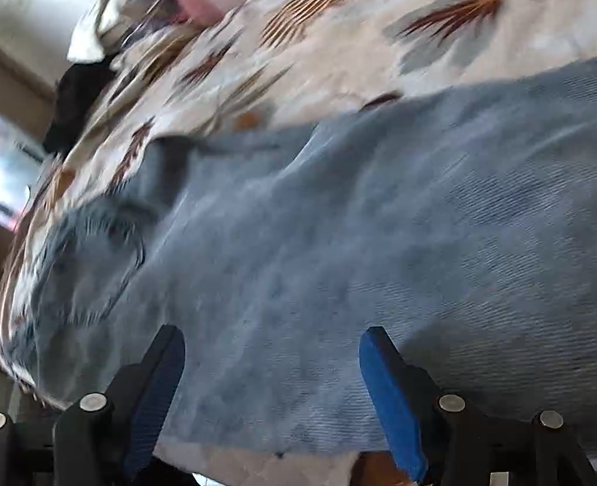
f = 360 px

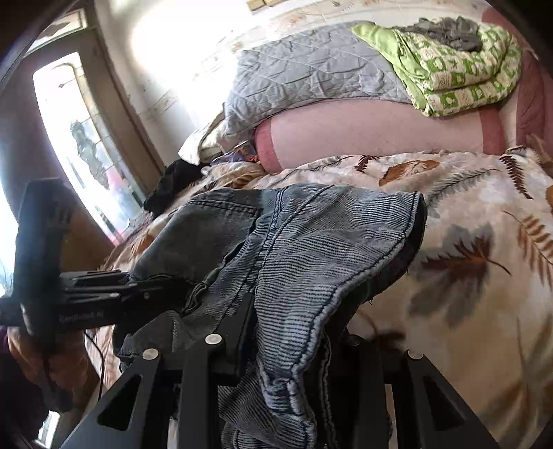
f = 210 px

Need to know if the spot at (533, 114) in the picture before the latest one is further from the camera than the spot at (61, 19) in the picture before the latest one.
No.
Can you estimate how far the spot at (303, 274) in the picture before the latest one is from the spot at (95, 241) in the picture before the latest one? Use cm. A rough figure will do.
Roughly 24 centimeters.
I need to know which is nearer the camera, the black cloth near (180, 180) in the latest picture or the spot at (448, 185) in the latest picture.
The spot at (448, 185) in the latest picture.
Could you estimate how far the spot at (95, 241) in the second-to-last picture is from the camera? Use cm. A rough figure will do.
Roughly 32 centimeters.
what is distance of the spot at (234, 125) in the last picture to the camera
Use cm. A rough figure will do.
Roughly 63 centimeters.
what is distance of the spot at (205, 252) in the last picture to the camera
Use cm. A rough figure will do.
Roughly 19 centimeters.
